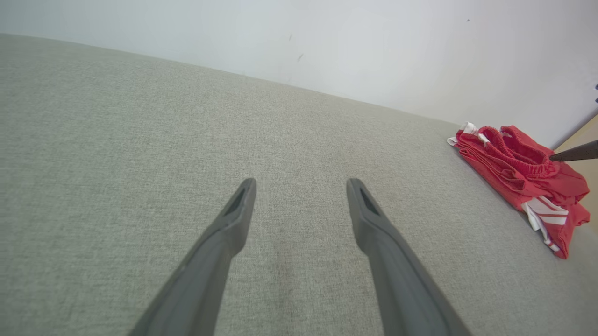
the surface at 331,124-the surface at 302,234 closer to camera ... surface at 302,234
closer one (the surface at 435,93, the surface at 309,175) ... surface at 309,175
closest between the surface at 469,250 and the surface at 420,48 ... surface at 469,250
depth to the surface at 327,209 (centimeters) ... 19
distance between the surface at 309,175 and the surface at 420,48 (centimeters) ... 53
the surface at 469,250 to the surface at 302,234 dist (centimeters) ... 17
